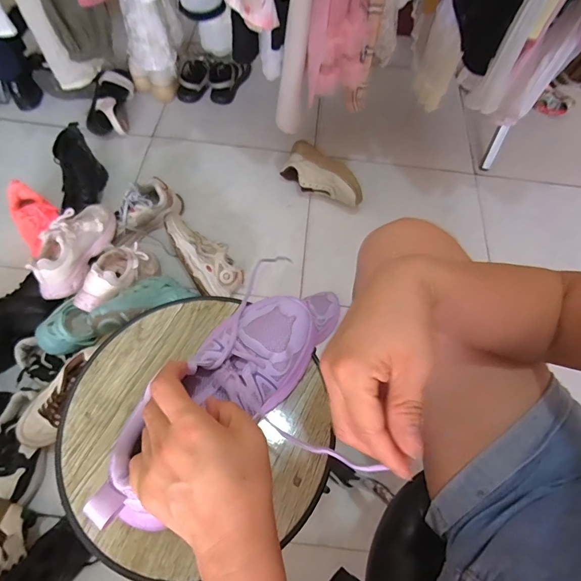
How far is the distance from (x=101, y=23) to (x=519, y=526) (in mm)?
1090

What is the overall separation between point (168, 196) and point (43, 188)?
0.383 m

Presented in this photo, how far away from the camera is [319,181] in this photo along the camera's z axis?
0.986 meters

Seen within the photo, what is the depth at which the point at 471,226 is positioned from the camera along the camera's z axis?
3.438ft

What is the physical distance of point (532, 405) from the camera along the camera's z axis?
37.5cm

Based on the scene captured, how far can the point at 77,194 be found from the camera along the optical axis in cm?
92.0

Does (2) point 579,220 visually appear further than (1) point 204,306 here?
Yes

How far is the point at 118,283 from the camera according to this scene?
0.737 meters

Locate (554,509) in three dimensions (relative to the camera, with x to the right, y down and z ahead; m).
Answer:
(0.230, 0.190, 0.326)

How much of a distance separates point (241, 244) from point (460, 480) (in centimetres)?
76.5

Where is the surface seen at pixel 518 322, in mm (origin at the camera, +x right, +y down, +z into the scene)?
(196, 28, 322)

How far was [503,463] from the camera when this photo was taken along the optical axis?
37.1 cm

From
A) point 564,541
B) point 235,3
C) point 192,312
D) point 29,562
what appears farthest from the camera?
point 235,3

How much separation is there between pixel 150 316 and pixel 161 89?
0.973 metres

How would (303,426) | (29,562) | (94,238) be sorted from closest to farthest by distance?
(303,426) → (29,562) → (94,238)

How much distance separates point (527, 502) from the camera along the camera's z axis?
1.172ft

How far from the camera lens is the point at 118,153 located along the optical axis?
1099 millimetres

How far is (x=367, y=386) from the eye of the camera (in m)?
0.230

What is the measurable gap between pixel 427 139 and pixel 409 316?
0.999m

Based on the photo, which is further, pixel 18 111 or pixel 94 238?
pixel 18 111

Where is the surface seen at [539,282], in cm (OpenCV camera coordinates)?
(22.1, -0.7, 33.2)

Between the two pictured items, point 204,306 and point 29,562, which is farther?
point 29,562

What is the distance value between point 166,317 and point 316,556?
1.794 ft
